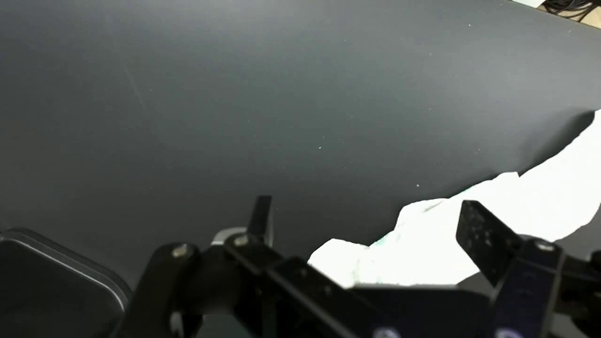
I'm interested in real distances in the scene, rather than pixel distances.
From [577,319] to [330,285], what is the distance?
9.1cm

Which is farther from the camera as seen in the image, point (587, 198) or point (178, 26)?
point (178, 26)

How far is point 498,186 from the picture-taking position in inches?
14.45

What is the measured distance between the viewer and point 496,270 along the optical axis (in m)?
0.130

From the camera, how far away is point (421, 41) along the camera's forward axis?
1.229ft

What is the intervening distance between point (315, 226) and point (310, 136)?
0.368 ft

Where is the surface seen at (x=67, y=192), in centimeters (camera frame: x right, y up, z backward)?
(-34.9, -3.3, -51.3)

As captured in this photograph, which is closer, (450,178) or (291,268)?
(291,268)

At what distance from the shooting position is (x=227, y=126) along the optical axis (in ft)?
1.445

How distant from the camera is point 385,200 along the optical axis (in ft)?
1.337

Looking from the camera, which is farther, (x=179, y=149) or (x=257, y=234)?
(x=179, y=149)

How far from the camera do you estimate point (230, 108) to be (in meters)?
0.436

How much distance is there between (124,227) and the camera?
49.9cm

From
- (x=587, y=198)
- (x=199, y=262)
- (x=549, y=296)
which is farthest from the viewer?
(x=587, y=198)

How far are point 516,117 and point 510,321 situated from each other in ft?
1.165

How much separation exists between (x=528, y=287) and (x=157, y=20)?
48.3 centimetres

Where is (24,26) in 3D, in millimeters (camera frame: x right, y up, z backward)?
(-392, 203, -486)

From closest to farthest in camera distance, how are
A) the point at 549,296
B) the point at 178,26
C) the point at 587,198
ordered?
the point at 549,296
the point at 587,198
the point at 178,26

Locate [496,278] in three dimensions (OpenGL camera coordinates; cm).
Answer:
(7.4, -4.1, -13.1)

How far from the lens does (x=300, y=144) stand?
42.2 centimetres

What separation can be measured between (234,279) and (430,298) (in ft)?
0.199

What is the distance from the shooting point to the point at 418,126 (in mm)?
388

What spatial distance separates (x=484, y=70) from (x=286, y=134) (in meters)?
0.229
